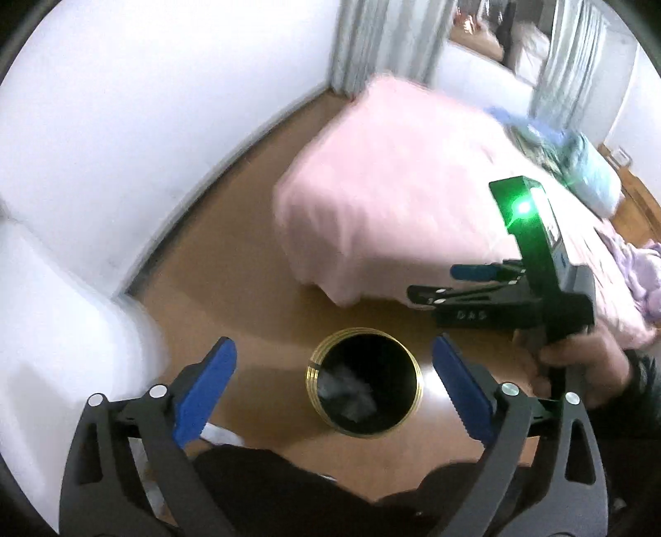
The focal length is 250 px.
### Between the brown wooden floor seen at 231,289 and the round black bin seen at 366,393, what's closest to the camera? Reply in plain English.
Depth-wise, of the brown wooden floor seen at 231,289 and the round black bin seen at 366,393, the nearer is the round black bin.

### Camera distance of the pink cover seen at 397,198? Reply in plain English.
The distance from the camera to the pink cover seen at 397,198 comes out to 0.564m.

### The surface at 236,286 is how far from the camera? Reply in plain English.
The depth at the surface at 236,286 is 0.832m.

